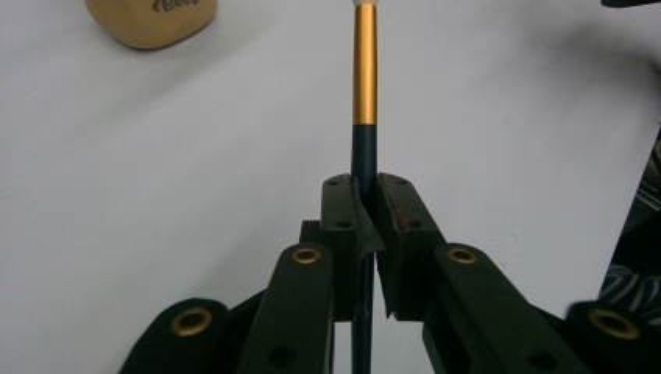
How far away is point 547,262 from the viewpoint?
208 millimetres

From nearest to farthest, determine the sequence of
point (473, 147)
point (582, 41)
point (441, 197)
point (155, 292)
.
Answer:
point (155, 292) < point (441, 197) < point (473, 147) < point (582, 41)

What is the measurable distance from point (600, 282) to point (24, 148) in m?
0.352

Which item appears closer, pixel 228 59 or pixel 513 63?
pixel 228 59

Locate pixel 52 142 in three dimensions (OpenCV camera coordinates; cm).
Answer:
(-16.4, -2.6, 19.7)

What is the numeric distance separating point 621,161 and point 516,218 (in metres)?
0.115

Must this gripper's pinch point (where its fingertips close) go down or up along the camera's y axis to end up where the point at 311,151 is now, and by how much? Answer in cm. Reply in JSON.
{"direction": "up", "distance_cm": 3.0}

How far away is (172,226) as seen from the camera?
0.185m

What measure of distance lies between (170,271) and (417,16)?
283 mm

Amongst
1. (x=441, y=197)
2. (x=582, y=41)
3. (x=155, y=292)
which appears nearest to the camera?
(x=155, y=292)

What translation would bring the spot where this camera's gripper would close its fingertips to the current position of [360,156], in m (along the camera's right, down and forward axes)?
(-0.001, -0.016, -0.022)

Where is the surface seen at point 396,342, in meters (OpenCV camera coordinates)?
(0.034, 0.080, 0.175)

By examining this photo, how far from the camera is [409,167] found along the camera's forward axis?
0.225 meters

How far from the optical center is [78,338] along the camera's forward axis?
15.5 cm

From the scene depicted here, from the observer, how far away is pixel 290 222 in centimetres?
19.6

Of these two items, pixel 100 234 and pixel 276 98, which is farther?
pixel 276 98

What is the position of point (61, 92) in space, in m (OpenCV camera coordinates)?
(-0.171, -0.060, 0.213)

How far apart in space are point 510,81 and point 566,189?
100 millimetres

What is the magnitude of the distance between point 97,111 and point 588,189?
0.335 meters

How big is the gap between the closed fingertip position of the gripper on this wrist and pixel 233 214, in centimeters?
10.3

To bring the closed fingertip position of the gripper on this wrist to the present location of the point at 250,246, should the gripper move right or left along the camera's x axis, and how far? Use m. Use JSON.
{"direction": "left", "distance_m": 0.054}

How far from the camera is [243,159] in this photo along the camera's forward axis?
21.0 centimetres

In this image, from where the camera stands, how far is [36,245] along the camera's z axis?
17.0 cm

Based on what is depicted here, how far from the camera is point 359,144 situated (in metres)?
0.092

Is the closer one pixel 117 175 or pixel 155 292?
pixel 155 292

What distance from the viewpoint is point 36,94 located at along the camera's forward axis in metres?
0.210

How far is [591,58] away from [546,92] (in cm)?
7.9
